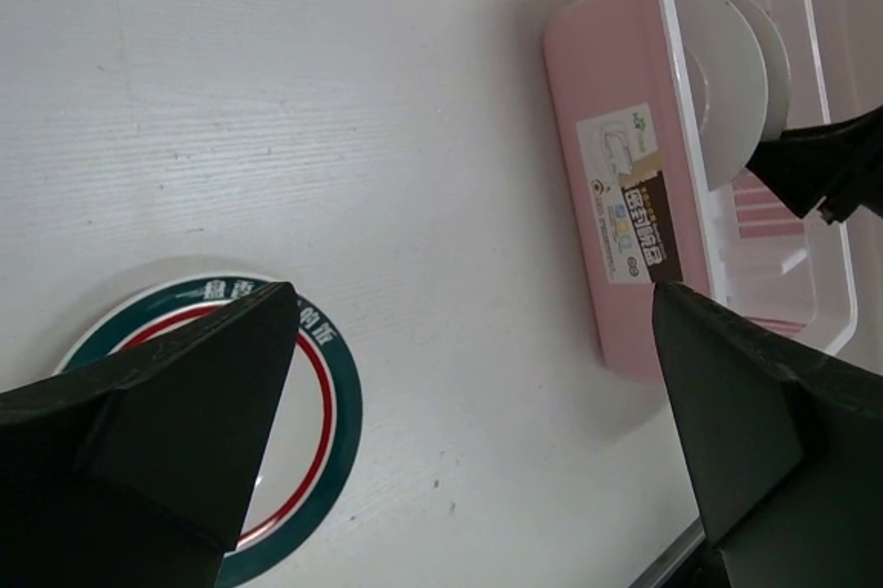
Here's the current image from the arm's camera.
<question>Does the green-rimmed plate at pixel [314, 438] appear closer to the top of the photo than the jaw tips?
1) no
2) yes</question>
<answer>1</answer>
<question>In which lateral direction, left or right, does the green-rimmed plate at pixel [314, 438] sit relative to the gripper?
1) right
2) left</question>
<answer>2</answer>
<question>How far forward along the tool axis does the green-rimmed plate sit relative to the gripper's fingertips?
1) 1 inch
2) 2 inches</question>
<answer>2</answer>
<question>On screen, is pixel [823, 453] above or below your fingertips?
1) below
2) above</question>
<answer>1</answer>
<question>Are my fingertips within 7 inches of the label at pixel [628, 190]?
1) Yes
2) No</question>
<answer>2</answer>
